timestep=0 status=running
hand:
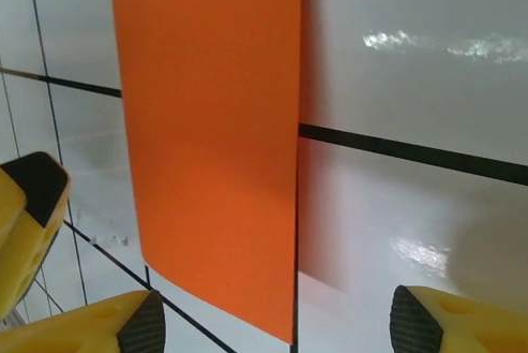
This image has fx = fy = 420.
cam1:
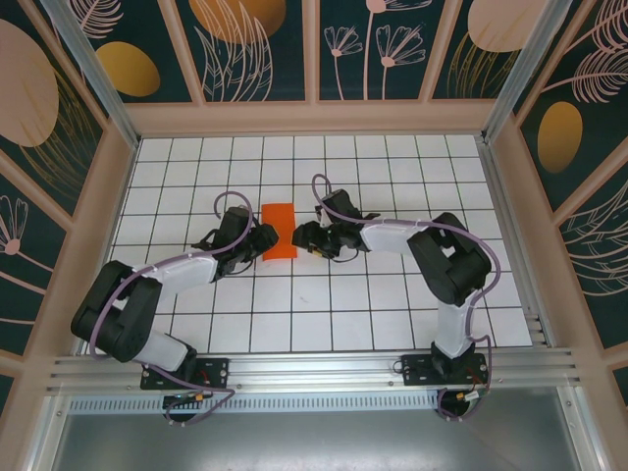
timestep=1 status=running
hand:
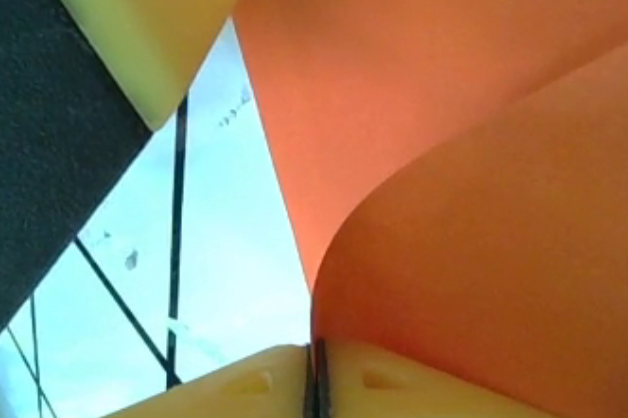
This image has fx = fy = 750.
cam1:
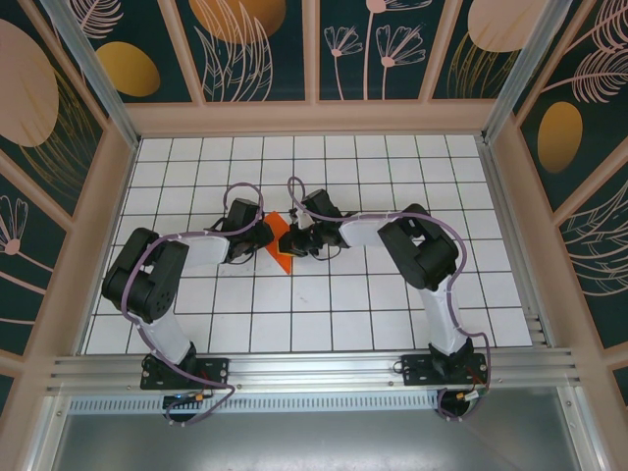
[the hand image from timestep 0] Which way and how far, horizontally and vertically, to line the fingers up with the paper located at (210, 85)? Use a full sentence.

You point straight at the paper located at (210, 85) after moving 2.2 cm left and 3.0 cm up.

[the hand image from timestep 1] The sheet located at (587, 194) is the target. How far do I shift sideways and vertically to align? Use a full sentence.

The in-plane displacement between the gripper axis and the sheet located at (587, 194) amounts to 2.5 cm right and 3.3 cm up.

